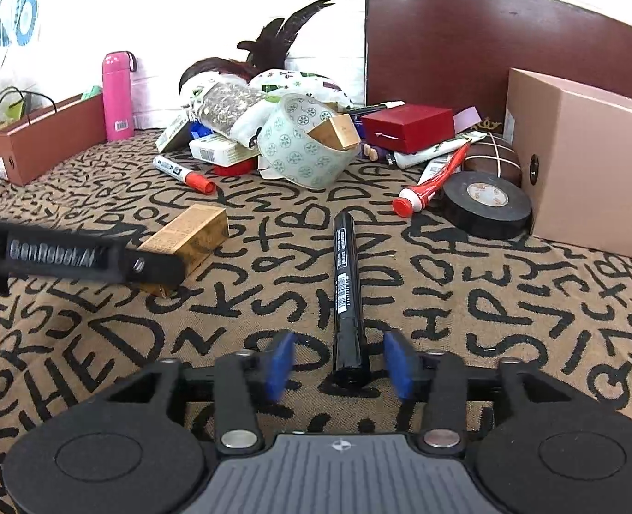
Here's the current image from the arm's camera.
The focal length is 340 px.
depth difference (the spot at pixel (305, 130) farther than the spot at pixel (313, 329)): 16.6 centimetres
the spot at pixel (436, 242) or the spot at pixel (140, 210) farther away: the spot at pixel (140, 210)
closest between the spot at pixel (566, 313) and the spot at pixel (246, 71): the spot at pixel (566, 313)
